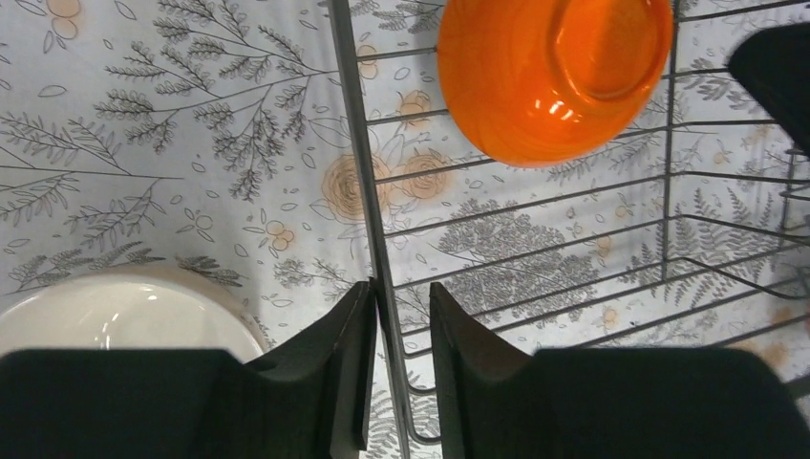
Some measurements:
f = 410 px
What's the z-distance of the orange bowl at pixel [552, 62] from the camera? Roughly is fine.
about 7 inches

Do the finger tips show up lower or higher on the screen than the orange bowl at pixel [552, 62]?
lower

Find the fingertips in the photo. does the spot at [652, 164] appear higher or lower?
higher

